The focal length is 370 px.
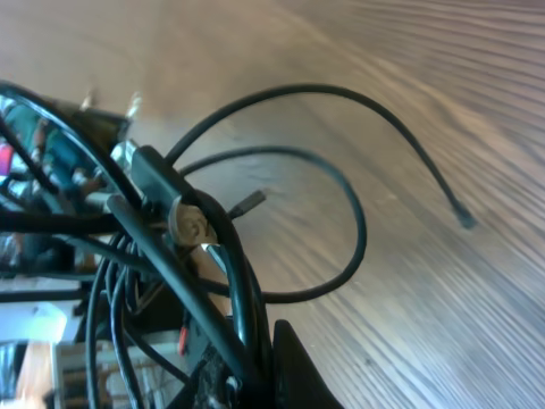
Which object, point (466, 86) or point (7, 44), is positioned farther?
point (7, 44)

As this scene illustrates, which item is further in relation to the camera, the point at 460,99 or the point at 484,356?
the point at 460,99

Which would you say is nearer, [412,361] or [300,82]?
[412,361]

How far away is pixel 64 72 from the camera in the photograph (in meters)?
0.78

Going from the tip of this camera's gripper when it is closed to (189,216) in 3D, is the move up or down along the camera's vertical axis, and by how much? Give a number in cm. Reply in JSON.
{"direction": "up", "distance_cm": 3.1}

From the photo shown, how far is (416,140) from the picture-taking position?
28.8 centimetres

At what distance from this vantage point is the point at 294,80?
41.3 centimetres

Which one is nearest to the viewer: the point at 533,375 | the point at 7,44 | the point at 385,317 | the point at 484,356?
the point at 533,375

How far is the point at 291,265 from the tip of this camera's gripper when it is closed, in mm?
295

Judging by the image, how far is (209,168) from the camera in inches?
21.68

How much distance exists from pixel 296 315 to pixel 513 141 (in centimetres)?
24.4

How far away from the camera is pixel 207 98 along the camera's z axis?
0.58 m

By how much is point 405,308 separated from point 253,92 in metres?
0.32

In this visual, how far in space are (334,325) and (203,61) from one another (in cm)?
46.9

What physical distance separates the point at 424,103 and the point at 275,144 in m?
0.18

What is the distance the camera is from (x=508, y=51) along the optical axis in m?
0.24

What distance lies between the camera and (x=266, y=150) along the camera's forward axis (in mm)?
437

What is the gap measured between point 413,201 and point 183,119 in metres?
0.47

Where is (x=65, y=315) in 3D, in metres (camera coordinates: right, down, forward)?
(-0.229, 0.122, 0.402)

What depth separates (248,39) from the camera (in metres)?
0.50

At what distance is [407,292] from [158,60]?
0.71m

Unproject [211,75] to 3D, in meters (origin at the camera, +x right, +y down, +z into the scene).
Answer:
(-0.096, -0.203, 0.577)

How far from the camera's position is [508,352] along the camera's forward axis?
226mm

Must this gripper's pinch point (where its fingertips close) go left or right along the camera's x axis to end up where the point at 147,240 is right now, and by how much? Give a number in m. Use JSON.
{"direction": "left", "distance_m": 0.031}

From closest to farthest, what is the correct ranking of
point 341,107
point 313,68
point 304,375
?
point 304,375
point 341,107
point 313,68

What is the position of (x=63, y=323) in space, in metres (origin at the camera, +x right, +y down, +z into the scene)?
(-0.232, 0.131, 0.403)

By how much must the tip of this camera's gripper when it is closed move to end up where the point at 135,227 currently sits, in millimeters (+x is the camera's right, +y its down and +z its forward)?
(-35, -28, 4)
